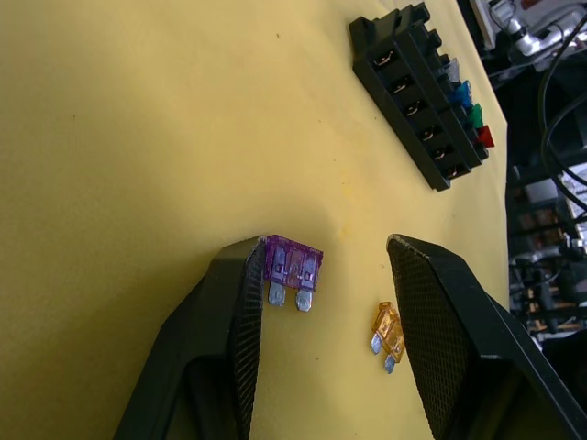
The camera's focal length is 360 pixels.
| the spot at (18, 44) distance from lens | 6.8 cm |
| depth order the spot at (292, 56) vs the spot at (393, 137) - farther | The spot at (393, 137) |
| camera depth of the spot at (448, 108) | 18.0 cm |
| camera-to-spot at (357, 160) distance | 15.3 cm |
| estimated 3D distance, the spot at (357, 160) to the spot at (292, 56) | 4.9 cm |
